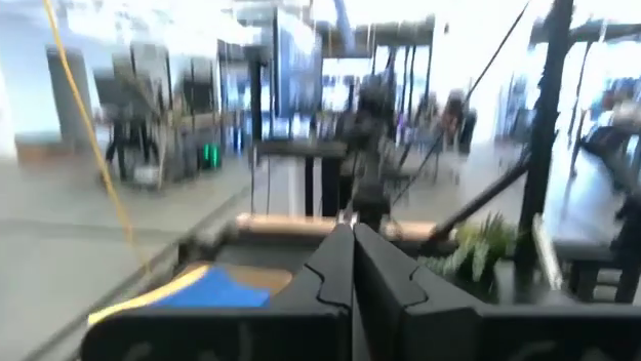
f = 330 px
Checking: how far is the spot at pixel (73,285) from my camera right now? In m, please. 2.141 m
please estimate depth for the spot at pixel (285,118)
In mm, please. 1529 mm
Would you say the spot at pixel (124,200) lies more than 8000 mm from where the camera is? nope
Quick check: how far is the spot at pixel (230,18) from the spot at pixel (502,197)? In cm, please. 490.8 cm
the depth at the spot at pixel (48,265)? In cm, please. 238.8 cm
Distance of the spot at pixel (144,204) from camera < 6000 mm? yep
